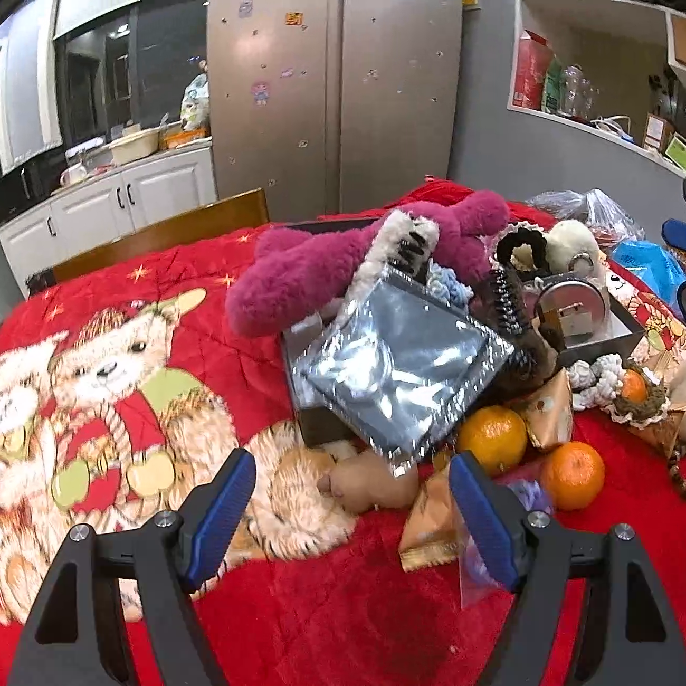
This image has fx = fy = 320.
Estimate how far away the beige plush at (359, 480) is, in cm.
14.9
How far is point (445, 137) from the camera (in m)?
1.003
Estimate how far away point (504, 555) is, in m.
0.065
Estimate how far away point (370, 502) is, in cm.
14.1
